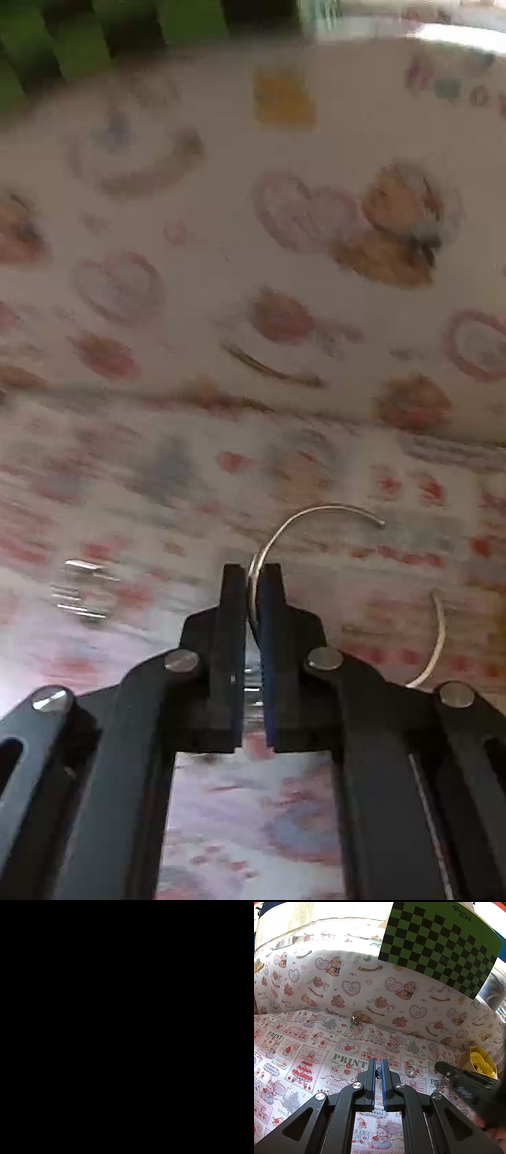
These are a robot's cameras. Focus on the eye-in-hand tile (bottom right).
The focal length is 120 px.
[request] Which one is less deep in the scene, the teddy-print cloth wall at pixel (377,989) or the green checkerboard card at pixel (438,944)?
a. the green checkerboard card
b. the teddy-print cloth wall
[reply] a
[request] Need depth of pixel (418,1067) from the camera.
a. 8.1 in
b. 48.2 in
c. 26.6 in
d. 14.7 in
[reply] a
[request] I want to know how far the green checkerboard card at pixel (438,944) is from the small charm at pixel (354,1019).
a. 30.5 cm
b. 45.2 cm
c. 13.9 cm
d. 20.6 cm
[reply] d
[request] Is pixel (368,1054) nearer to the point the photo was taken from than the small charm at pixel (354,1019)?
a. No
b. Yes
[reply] b
